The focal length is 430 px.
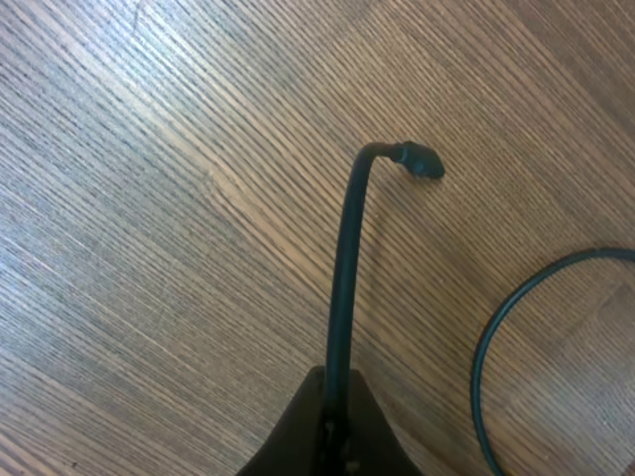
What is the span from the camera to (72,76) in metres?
0.16

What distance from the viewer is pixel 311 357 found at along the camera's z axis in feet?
0.59

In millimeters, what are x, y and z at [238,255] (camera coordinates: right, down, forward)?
(-31, 7, 171)

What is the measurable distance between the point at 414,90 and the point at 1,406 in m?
0.20

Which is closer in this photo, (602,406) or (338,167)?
(338,167)

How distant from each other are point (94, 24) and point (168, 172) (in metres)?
0.06

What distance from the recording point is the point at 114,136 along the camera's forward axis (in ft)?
0.53

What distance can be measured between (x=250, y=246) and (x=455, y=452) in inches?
5.21

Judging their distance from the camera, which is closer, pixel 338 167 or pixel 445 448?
pixel 338 167

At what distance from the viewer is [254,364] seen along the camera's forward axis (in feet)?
0.58

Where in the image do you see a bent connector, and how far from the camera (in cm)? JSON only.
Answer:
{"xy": [418, 161], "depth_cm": 16.9}

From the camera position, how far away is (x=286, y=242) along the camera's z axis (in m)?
0.17

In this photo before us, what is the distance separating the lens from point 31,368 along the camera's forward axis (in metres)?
0.17

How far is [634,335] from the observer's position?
0.633 feet

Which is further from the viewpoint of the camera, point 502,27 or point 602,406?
point 602,406

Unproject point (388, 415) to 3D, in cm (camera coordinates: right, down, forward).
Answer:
(3.1, 7.8, 18.6)

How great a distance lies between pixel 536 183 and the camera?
178 millimetres

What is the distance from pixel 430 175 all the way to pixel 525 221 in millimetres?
48
